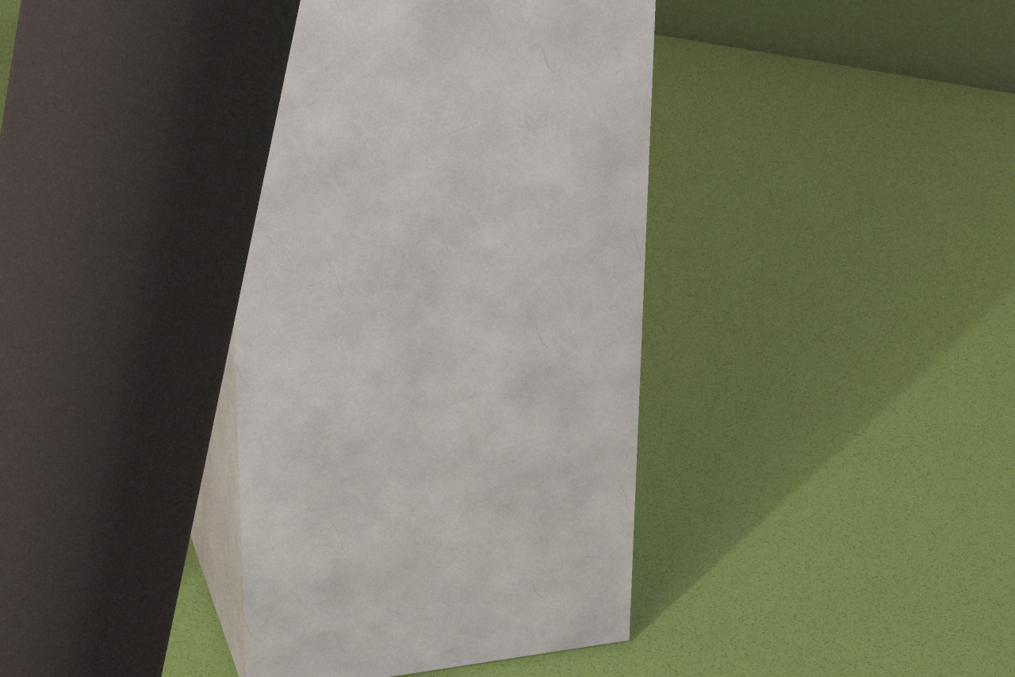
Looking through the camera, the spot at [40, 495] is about 0.71 m away.
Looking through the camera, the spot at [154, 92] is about 0.66 m away.
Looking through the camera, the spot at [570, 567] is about 2.52 m away.
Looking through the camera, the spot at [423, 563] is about 2.48 m away.
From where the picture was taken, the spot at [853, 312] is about 3.04 m away.
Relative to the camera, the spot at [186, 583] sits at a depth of 2.64 m.
